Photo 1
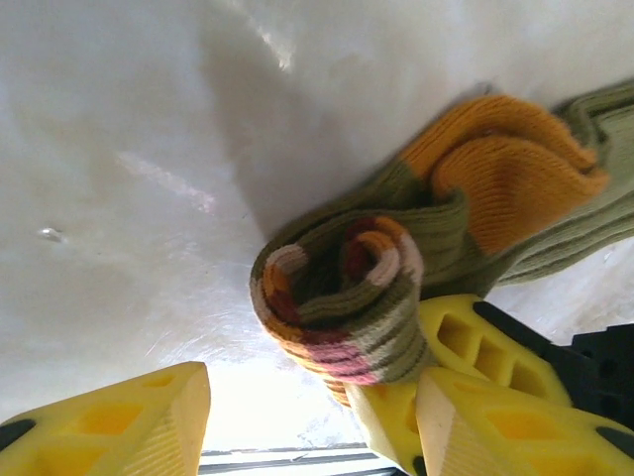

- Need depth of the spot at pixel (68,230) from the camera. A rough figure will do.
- 0.08 meters.
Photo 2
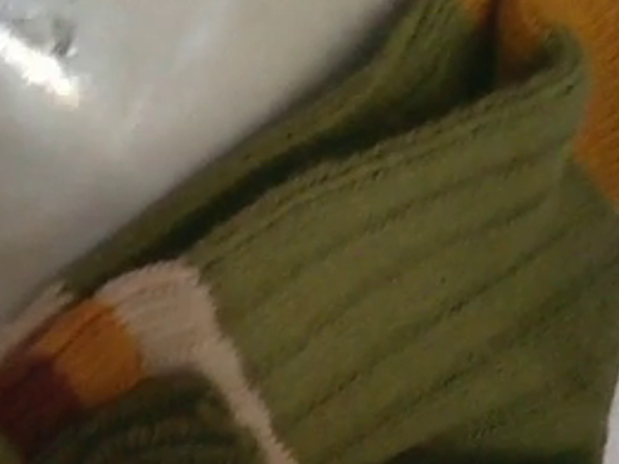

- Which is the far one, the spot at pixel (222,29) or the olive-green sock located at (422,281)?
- The olive-green sock located at (422,281).
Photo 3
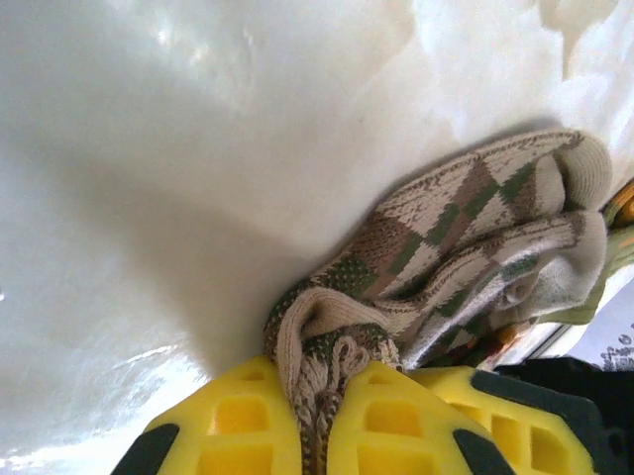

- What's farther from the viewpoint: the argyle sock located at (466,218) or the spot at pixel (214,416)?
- The argyle sock located at (466,218).
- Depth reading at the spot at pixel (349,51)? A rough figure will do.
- 0.06 meters.
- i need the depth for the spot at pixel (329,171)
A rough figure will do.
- 0.07 meters.
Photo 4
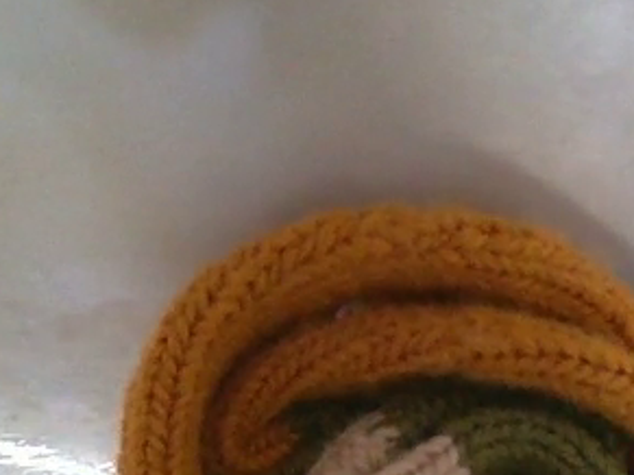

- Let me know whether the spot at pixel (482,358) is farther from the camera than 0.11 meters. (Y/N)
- N.
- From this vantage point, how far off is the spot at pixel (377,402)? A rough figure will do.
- 0.07 meters.
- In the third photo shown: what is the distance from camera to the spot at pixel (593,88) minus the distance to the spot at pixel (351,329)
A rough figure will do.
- 0.03 meters.
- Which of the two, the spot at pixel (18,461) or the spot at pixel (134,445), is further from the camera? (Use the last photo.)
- The spot at pixel (18,461).
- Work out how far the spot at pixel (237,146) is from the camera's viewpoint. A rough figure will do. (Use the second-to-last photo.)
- 0.06 meters.
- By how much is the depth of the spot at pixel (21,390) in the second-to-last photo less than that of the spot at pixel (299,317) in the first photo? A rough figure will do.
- 0.03 meters.
